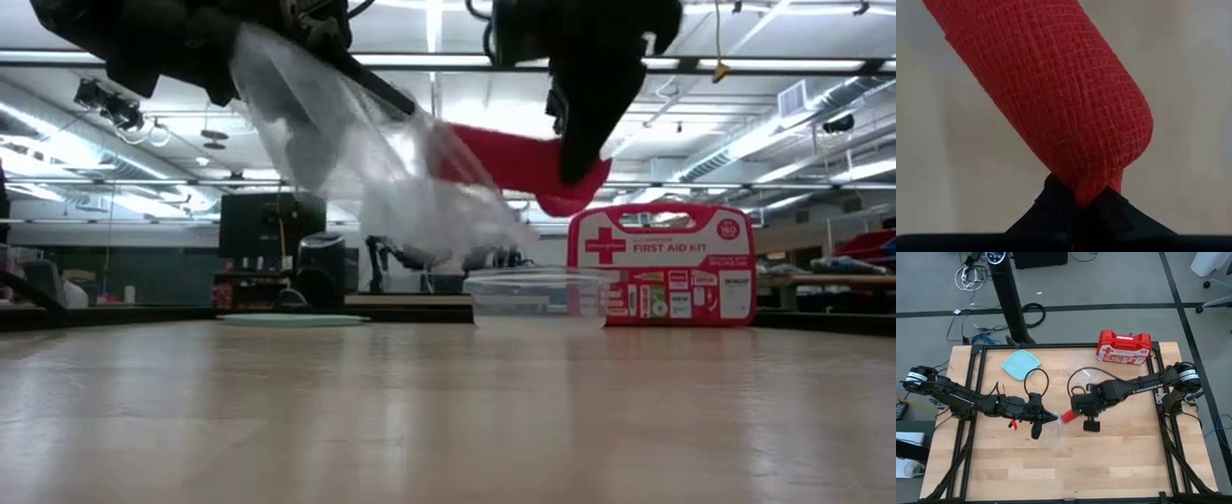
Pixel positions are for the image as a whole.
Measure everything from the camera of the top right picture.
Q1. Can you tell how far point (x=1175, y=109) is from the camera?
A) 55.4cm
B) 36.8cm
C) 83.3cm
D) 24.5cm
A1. D

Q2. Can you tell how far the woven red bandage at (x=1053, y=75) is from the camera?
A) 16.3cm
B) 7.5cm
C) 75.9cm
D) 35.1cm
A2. B

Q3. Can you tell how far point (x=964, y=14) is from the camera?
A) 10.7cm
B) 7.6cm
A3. B

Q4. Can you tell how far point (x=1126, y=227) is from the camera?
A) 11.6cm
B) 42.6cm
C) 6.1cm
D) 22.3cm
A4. C

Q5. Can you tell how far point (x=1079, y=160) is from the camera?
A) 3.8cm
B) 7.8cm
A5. B

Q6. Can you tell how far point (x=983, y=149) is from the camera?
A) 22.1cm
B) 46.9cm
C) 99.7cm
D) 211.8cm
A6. A

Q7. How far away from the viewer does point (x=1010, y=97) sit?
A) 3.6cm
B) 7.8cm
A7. B

